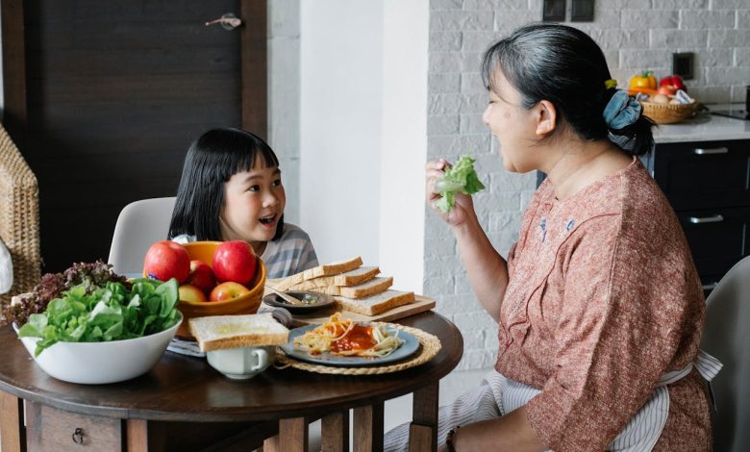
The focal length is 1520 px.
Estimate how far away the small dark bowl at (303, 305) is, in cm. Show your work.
Opposite edges: (263, 303), (335, 301)
Real size: about 13.2 cm
Apparent size = sqrt((335 - 263)^2 + (303 - 301)^2) = 72 px
Distance = focal length * real size / apparent size = 1520 * 13.2 / 72 = 278.7 cm
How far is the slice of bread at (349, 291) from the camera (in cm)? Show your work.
Opposite edges: (317, 292), (392, 277)
Real size: about 14.2 cm
Apparent size = sqrt((392 - 317)^2 + (292 - 277)^2) = 76 px
Distance = focal length * real size / apparent size = 1520 * 14.2 / 76 = 284.0 cm
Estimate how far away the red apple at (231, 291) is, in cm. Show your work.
Opposite edges: (209, 299), (249, 290)
Real size: about 7.1 cm
Apparent size = sqrt((249 - 209)^2 + (299 - 290)^2) = 41 px
Distance = focal length * real size / apparent size = 1520 * 7.1 / 41 = 263.2 cm
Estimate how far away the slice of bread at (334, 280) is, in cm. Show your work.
Opposite edges: (291, 290), (377, 268)
Real size: about 16.9 cm
Apparent size = sqrt((377 - 291)^2 + (290 - 268)^2) = 89 px
Distance = focal length * real size / apparent size = 1520 * 16.9 / 89 = 288.6 cm
